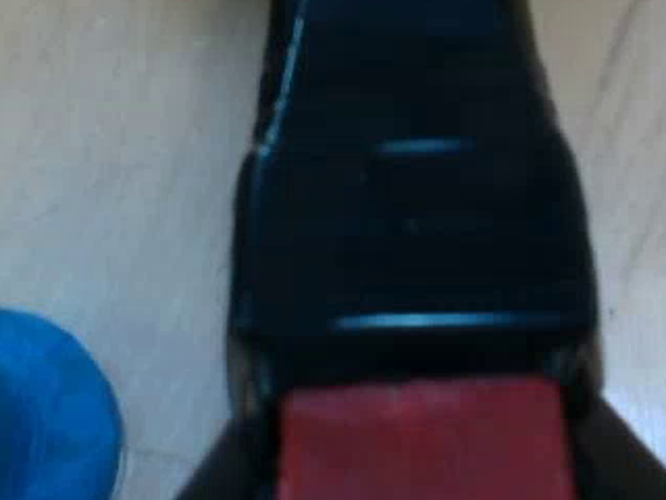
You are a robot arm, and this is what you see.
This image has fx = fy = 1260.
Give me the depth of the spot at pixel (617, 238). (in meters)

0.232

the camera and the holder at (402, 86) more than 0.04 meters apart? Reply YES or NO.

YES

So how far away from us is the spot at pixel (598, 163) in this picture? (in meters)

0.237

At what distance from the camera does the spot at pixel (259, 3) appear? (in meters)

0.252

The spot at pixel (494, 53) further away than the spot at pixel (136, 363)? Reply YES or NO.

NO

Quick one: depth of the spot at pixel (219, 330)? (in meters)

0.231

